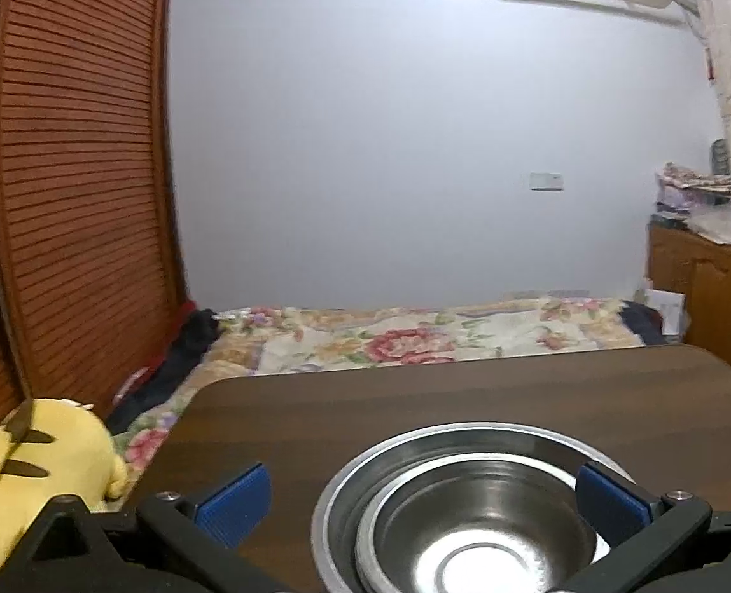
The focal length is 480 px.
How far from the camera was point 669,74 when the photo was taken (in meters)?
1.964

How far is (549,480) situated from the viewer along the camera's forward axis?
0.820ft

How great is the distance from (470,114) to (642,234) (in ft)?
3.631

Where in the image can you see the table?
(487, 400)

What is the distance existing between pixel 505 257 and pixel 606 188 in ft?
2.168

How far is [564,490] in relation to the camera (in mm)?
241

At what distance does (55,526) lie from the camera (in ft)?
0.248

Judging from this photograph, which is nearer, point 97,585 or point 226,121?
point 97,585

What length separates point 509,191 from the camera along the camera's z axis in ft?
7.277

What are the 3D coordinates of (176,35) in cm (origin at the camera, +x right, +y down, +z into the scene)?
(-104.2, -141.3, 210.3)

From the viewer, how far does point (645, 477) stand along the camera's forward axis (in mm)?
318

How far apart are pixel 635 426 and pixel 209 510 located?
1.393ft

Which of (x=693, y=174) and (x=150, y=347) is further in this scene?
(x=693, y=174)

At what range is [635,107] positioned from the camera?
204.3 cm

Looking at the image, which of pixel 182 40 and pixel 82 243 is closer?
pixel 82 243

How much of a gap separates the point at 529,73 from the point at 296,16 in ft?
3.888

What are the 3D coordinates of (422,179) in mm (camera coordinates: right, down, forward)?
(265, -570, 2234)

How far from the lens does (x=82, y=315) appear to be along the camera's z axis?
0.937 m
